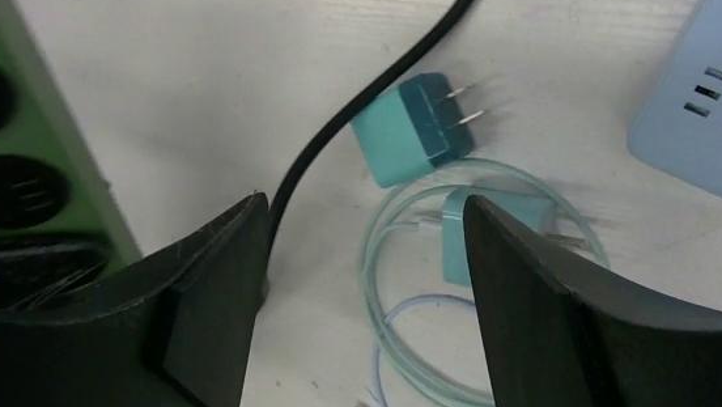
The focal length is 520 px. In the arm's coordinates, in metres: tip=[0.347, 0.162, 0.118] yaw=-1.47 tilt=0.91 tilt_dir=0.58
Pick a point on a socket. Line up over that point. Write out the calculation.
Socket: at (706, 127)
Going straight down, the gripper lands at: (484, 163)
Error right in the picture ≈ 0.086 m
Error up in the picture ≈ 0.020 m
Picture right, in the arm's axes = (cos(yaw), sin(yaw)) = (cos(-1.47), sin(-1.47)) = (0.101, -0.995)
Picture up, in the arm's axes = (-sin(yaw), cos(yaw)) = (0.995, 0.101)
Move = error right × picture right + error up × picture up = 0.086 × (0.101, -0.995) + 0.020 × (0.995, 0.101) = (0.029, -0.084) m
Goal = tip + move = (0.347, 0.162) + (0.029, -0.084) = (0.376, 0.078) m
Distance to move = √(0.029² + (-0.084)²) = 0.089 m
Lined up before moving (within 0.02 m)? 0.089 ≥ 0.02, so no
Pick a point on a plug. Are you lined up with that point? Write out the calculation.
Plug: at (413, 131)
Going straight down, the gripper lands at: (484, 163)
Error right in the picture ≈ -0.023 m
Error up in the picture ≈ 0.015 m
Picture right, in the arm's axes = (cos(yaw), sin(yaw)) = (cos(-1.47), sin(-1.47)) = (0.101, -0.995)
Picture up, in the arm's axes = (-sin(yaw), cos(yaw)) = (0.995, 0.101)
Move = error right × picture right + error up × picture up = -0.023 × (0.101, -0.995) + 0.015 × (0.995, 0.101) = (0.013, 0.024) m
Goal = tip + move = (0.347, 0.162) + (0.013, 0.024) = (0.360, 0.186) m
Distance to move = √(0.013² + 0.024²) = 0.027 m
Lined up (within 0.02 m)? 0.027 ≥ 0.02, so no
